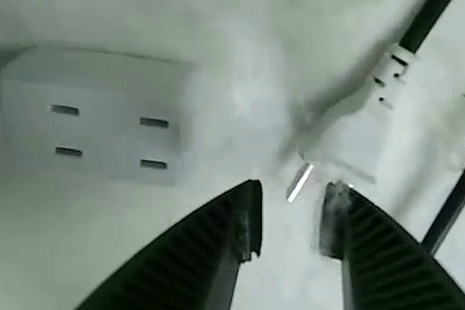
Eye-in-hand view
Q: Is the claim 'the white two-prong plug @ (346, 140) is not on the right side of the photo' correct?
A: no
Q: Sweeping across the picture rightward, which of the white outlet block @ (82, 111) or the white two-prong plug gets touched last?
A: the white two-prong plug
